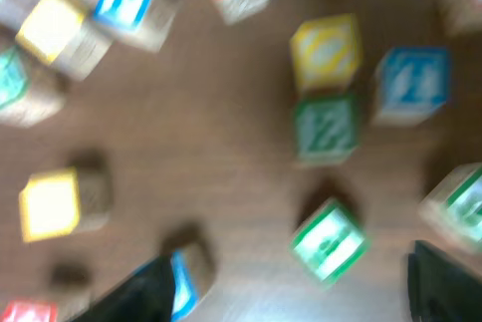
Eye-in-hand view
- Compute the distance along the gripper's forward axis from the finger tips to the block seen at (471, 206). Use a full sentence.
- In the gripper's forward direction, the gap from the tips to the block seen at (471, 206) measures 6.5 cm.
- Does the direction the gripper faces take it within 5 cm of the block seen at (471, 206)?
- no
